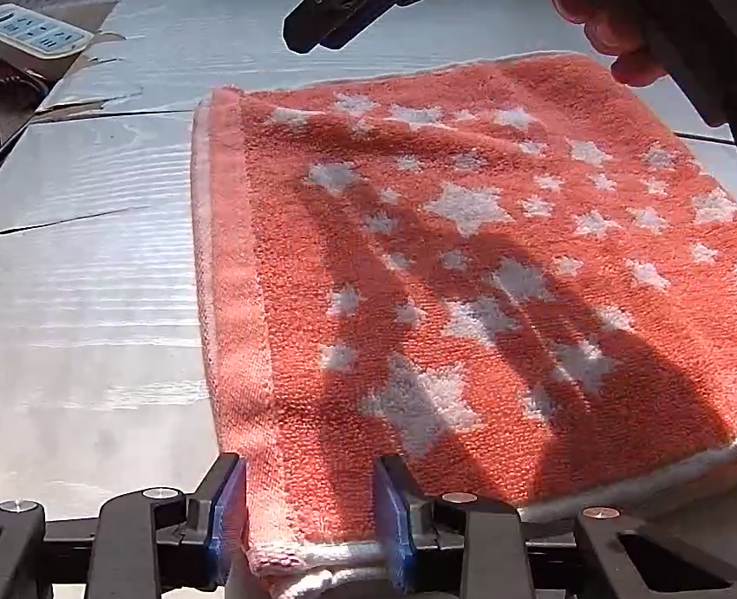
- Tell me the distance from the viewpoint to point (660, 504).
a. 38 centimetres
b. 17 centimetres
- b.
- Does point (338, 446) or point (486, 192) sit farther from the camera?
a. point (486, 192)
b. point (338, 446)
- a.
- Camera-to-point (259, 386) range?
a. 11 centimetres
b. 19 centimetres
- b.
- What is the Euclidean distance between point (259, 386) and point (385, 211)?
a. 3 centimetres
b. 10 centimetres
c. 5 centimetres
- b.
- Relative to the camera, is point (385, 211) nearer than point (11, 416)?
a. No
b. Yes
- a.
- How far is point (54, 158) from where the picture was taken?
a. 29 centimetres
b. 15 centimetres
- a.
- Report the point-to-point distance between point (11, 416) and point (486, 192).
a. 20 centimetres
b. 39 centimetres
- a.
